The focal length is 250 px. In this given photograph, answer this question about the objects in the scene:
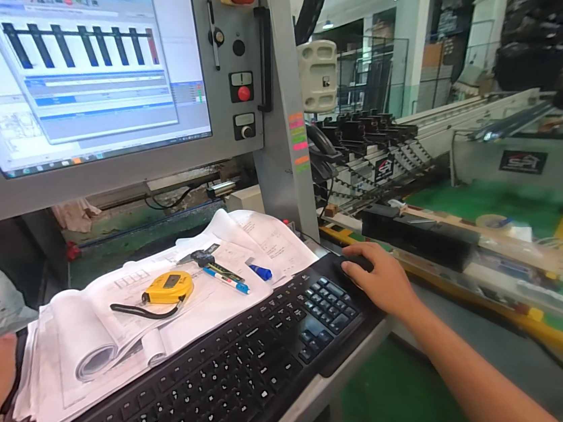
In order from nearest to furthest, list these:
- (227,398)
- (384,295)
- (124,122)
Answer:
(227,398)
(384,295)
(124,122)

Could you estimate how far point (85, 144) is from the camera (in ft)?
1.38

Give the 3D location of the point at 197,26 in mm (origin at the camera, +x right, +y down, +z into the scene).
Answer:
(-153, -336, 451)

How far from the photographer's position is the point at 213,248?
0.60 metres

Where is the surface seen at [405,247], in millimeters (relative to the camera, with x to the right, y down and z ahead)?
(541, 161, 1082)

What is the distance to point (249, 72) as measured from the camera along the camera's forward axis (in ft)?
1.80

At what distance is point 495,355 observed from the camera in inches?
39.74

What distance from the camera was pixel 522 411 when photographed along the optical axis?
0.29 m

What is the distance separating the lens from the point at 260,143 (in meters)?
0.66

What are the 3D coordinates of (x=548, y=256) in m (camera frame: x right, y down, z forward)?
(0.963, 0.163, 0.892)

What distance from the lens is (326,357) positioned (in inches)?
13.89

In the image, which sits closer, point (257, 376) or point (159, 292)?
point (257, 376)

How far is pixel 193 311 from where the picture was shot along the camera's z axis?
0.43 metres

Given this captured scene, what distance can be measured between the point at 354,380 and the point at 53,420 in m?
1.12

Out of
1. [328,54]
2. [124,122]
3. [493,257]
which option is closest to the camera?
[124,122]

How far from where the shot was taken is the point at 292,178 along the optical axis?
626mm

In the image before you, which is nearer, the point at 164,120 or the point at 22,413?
the point at 22,413

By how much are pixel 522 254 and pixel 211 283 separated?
121.0 cm

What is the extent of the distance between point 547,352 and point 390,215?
65.3 centimetres

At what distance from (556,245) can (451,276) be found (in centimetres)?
43.5

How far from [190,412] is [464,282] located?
1.41m

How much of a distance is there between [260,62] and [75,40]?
0.33 m

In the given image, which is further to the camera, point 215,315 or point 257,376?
point 215,315
